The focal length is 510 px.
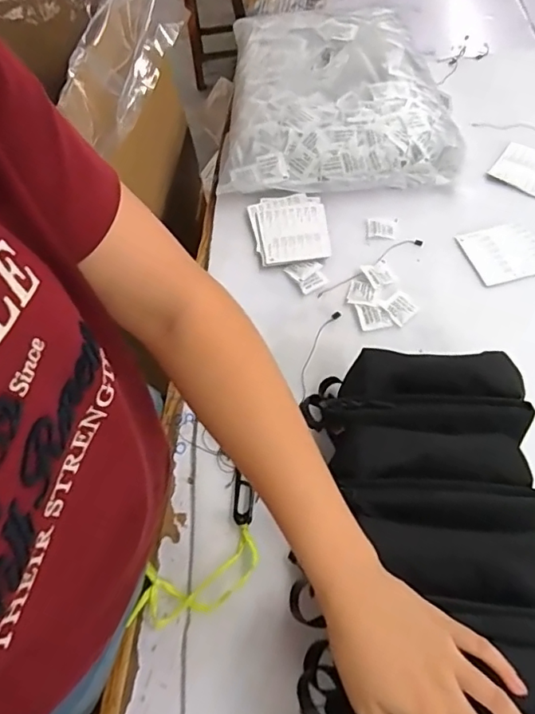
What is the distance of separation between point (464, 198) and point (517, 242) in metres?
0.105

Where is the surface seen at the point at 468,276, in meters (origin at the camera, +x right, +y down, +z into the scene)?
(0.268, -0.109, 0.657)

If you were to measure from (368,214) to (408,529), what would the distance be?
436 millimetres

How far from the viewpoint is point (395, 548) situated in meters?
0.444

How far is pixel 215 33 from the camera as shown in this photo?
2215 mm

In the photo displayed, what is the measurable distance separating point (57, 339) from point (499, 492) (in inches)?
15.02

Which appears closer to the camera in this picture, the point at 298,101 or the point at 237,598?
the point at 237,598

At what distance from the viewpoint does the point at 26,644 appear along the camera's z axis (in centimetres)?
29.7

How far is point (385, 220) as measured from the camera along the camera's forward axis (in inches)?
27.90

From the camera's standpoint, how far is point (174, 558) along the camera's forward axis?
544mm

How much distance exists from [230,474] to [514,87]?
2.585ft

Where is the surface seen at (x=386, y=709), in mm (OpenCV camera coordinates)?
(78, 220, 367)

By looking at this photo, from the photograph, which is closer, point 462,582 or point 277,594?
point 462,582

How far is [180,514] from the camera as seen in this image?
0.560 meters

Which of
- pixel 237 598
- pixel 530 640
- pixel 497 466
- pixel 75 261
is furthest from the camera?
pixel 237 598

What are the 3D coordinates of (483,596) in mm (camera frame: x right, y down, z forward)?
(168, 179, 422)

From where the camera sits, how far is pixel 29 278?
9.51 inches

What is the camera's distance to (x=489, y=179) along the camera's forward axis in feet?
2.391

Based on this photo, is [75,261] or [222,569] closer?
[75,261]

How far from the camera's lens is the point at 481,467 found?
0.464m

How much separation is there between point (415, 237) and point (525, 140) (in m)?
0.327

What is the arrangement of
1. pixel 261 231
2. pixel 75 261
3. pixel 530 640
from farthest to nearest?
pixel 261 231
pixel 530 640
pixel 75 261

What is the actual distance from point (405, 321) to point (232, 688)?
1.327 feet
